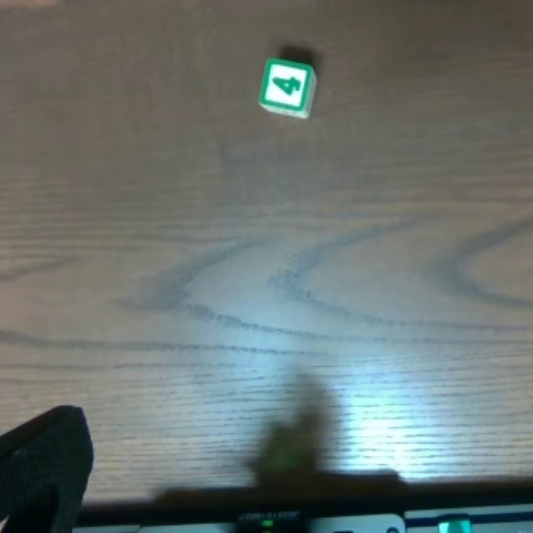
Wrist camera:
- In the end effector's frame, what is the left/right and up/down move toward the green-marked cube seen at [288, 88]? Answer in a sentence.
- To line the gripper up with the green-marked cube seen at [288, 88] in its own frame, it should move 0.016 meters to the left and 0.030 meters up.
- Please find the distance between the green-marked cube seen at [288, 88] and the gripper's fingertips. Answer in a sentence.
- The gap from the gripper tips to the green-marked cube seen at [288, 88] is around 0.259 meters.
